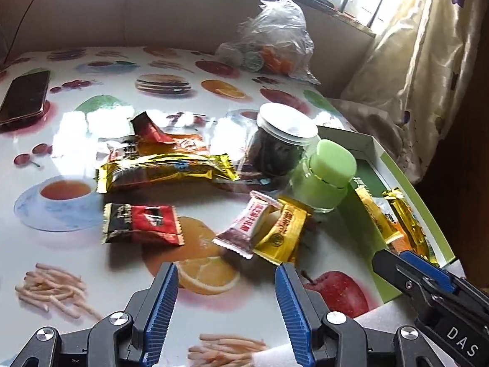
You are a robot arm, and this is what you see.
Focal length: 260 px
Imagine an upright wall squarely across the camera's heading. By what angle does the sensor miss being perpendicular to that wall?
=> around 49°
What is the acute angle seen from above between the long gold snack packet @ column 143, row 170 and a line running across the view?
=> around 22°
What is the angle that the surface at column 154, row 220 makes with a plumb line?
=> around 62°
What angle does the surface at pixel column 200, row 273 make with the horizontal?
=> around 0°
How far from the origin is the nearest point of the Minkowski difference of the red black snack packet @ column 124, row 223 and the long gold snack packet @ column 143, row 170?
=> around 2 cm
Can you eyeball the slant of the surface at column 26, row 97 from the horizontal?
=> around 1°
